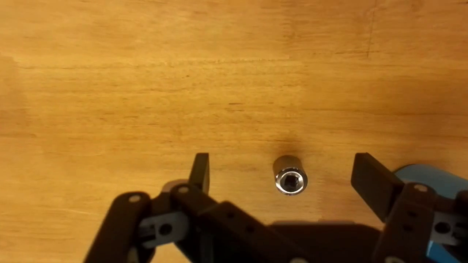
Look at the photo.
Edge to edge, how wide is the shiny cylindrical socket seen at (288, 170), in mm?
25 mm
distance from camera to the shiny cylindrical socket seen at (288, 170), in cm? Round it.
22 cm
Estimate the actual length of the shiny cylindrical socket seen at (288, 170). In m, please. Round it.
0.04 m
